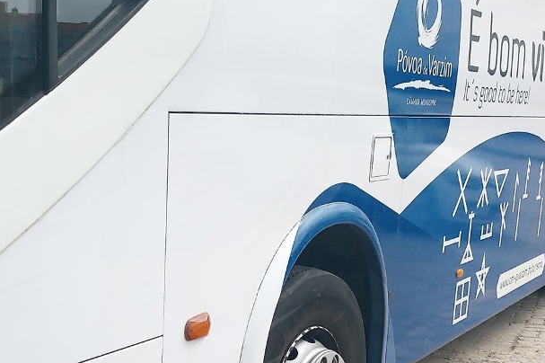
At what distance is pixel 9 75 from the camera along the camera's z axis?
226cm

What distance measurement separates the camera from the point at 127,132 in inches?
101

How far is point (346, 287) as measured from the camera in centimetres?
405

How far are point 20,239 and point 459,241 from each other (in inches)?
133

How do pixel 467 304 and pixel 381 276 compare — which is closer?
pixel 381 276

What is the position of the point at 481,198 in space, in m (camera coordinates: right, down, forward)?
(1.29, 0.10, 5.46)

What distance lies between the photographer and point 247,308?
3.26 metres

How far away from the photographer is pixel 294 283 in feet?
12.0

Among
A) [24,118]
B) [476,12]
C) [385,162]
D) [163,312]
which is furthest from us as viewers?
[476,12]

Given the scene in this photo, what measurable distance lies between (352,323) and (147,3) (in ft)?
6.65

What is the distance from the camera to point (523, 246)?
6536 mm

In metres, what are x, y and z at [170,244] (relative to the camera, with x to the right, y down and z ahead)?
(-0.32, 0.20, 2.80)

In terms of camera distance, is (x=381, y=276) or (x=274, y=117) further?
(x=381, y=276)

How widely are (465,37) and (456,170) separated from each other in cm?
75

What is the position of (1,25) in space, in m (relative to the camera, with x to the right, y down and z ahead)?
(-0.66, -0.38, 2.25)

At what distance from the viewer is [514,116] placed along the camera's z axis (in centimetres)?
600

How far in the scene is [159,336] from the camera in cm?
279

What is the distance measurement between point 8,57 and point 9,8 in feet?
0.39

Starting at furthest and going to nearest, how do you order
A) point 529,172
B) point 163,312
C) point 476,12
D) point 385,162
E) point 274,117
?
point 529,172
point 476,12
point 385,162
point 274,117
point 163,312

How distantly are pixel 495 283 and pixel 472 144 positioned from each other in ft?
4.04

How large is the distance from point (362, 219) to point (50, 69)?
200 centimetres

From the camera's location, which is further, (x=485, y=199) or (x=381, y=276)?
(x=485, y=199)

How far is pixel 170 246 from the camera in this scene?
2.80m
